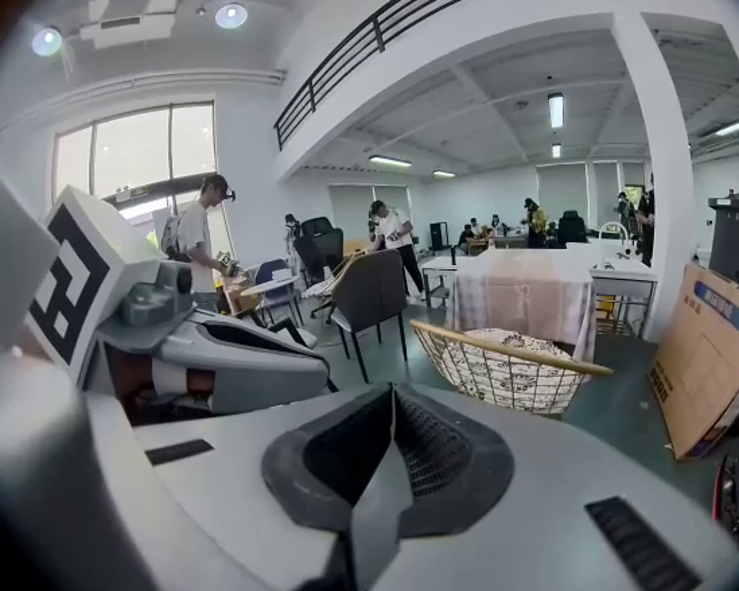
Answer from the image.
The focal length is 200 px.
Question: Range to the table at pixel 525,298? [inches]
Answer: Close to 27.7 inches.

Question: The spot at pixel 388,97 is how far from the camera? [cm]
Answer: It's roughly 158.1 centimetres from the lens.

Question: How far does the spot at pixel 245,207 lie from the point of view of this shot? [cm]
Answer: That's 345.9 centimetres.

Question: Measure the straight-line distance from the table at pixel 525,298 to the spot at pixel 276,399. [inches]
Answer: Around 36.3 inches.

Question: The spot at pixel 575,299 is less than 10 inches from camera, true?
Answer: no

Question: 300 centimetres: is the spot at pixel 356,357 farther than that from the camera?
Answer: no

